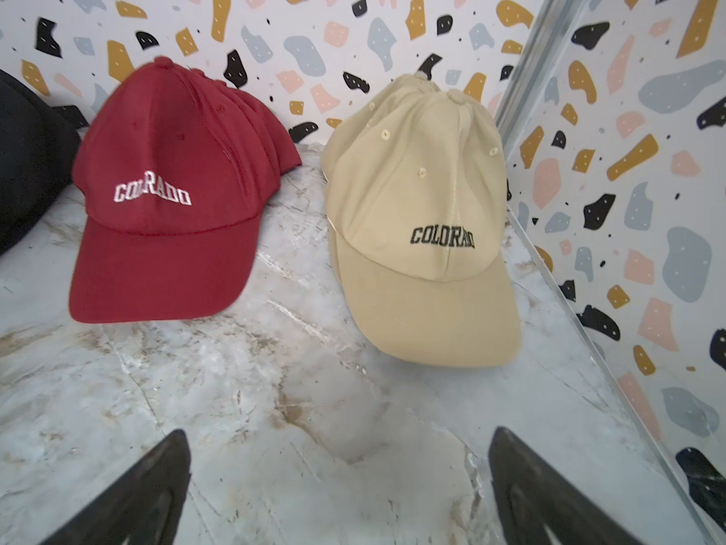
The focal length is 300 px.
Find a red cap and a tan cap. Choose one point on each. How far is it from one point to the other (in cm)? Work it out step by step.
Red cap: pixel (188, 152), depth: about 28.4 cm
Tan cap: pixel (415, 173), depth: about 28.4 cm
Gap across the image: about 21.2 cm
Depth gap = 28.4 - 28.4 = 0.0 cm
Total distance = sqrt(gap across the image^2 + depth gap^2) = sqrt(21.2^2 + 0.0^2) = 21.2 cm
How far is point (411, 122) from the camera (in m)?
0.274
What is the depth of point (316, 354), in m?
0.257
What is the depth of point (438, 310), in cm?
27.1
